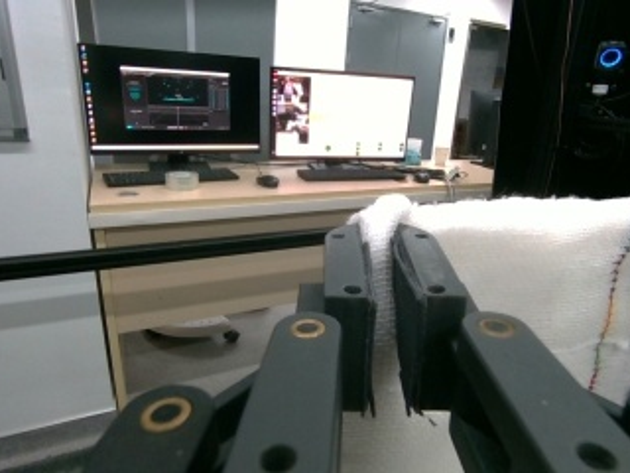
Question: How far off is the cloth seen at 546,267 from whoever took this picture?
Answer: The camera is 0.12 metres from the cloth seen at 546,267.

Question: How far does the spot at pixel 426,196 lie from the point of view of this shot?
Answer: The depth is 1.62 metres.

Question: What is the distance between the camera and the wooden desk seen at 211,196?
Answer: It's roughly 1.33 metres from the lens.

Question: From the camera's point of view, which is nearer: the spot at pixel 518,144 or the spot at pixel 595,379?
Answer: The spot at pixel 595,379, by the look of it.

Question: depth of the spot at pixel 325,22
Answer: Its depth is about 3.54 metres.

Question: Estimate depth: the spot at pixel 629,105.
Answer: Approximately 1.27 metres.

